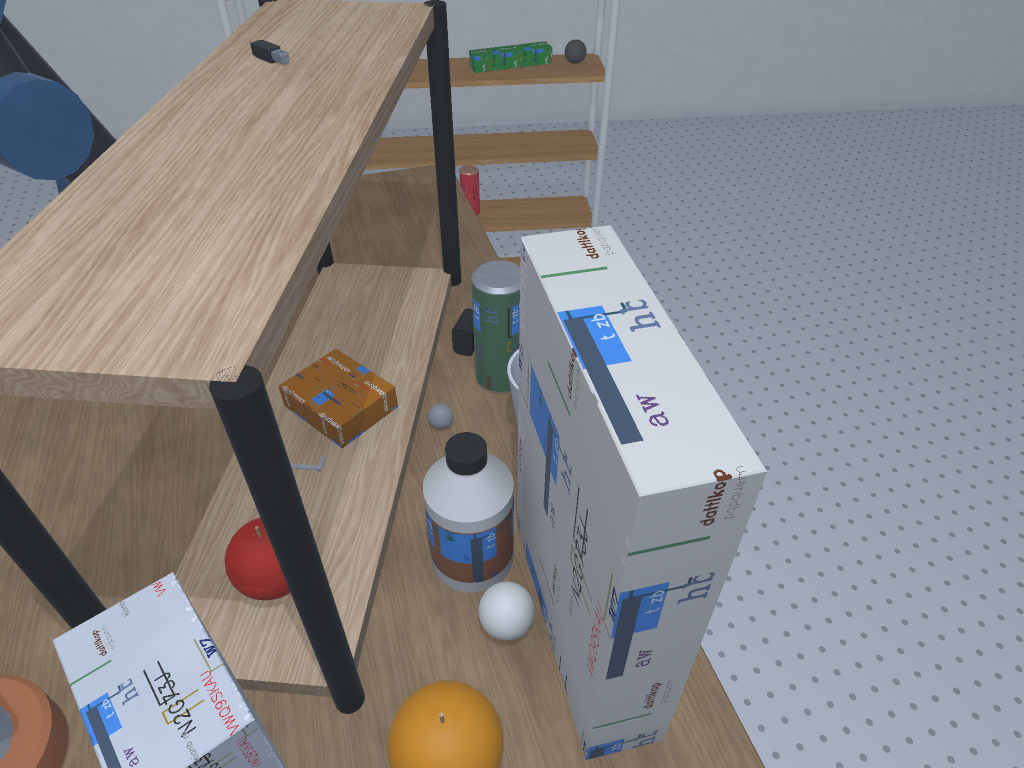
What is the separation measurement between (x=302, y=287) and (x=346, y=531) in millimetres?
291

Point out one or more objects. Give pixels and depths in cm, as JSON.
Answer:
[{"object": "box", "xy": [339, 397], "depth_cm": 68.2}, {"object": "plug", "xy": [269, 52], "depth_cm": 56.0}]

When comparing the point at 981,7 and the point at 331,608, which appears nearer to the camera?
the point at 331,608

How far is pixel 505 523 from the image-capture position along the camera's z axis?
546 mm

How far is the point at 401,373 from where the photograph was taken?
75.0 centimetres

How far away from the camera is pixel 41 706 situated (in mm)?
486

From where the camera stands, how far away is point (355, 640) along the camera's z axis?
53.8cm

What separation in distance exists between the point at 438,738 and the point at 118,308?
304 mm

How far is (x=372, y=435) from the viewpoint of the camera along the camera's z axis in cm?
68.7

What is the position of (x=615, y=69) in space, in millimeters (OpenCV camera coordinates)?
(406, -1234, 2837)

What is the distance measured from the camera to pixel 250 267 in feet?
1.202

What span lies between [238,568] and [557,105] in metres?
2.725

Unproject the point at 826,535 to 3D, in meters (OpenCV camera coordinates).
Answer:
(0.659, 0.317, 1.514)

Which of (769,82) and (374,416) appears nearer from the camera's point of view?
(374,416)

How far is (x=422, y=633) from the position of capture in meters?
0.561

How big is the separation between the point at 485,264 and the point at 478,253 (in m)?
0.259

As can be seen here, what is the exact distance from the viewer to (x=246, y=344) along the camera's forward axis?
32.3cm

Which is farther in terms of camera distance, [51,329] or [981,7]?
[981,7]
